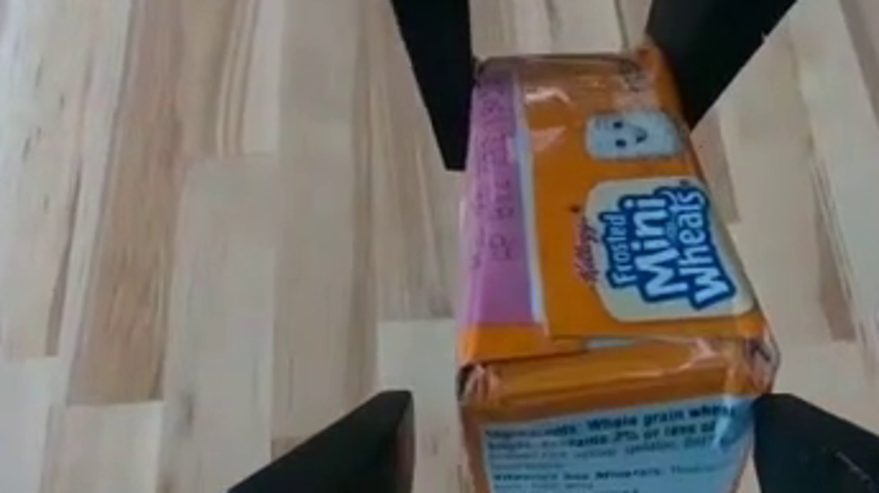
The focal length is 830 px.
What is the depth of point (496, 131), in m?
0.122
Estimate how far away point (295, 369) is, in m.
0.353
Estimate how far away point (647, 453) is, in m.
0.113
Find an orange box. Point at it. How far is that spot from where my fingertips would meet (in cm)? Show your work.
Where the fingertips would meet: at (598, 432), depth ≈ 11.0 cm
Orange box: at (614, 341), depth ≈ 10.2 cm
Ahead = object depth - fingertip depth = 10.2 - 11.0 = -0.8 cm
Right of the fingertips ≈ 0.1 cm
Down from the fingertips ≈ -1.3 cm
Straight-line distance = sqrt(ahead^2 + right^2 + down^2) = sqrt((-0.8)^2 + 0.1^2 + (-1.3)^2) = 1.5 cm
